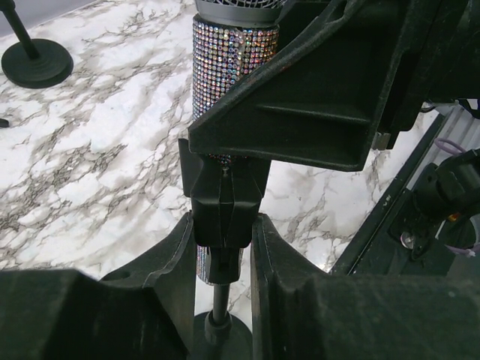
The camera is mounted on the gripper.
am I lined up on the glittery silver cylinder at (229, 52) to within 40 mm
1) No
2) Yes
1) No
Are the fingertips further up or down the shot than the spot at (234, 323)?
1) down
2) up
2) up
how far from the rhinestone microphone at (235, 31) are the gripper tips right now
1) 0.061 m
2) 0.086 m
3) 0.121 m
2) 0.086 m
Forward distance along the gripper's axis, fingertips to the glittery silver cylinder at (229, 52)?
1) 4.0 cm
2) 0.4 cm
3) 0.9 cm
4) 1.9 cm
1) 4.0 cm
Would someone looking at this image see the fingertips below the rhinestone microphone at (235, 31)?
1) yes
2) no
1) yes
